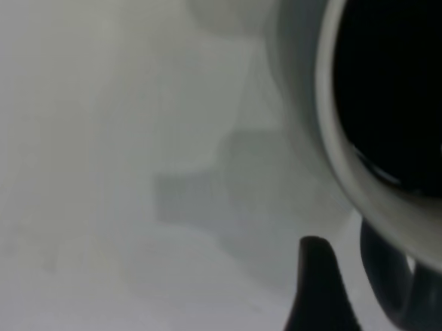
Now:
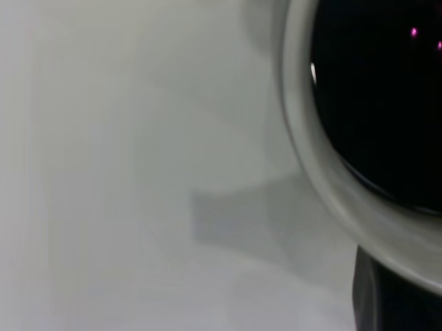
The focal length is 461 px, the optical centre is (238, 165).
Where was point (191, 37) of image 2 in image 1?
out of view
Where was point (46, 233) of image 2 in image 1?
out of view
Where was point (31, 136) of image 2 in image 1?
out of view
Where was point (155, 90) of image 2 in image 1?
out of view
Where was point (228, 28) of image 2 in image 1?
out of view
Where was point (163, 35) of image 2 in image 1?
out of view
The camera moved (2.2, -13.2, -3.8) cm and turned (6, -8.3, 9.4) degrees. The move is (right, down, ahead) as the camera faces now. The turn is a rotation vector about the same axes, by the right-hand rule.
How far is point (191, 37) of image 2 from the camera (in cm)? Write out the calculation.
In image 1: out of view, so can't triangulate
Depth by eye: about 18.4 cm
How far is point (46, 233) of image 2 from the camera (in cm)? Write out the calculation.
In image 1: out of view, so can't triangulate
Depth by eye: about 22.6 cm
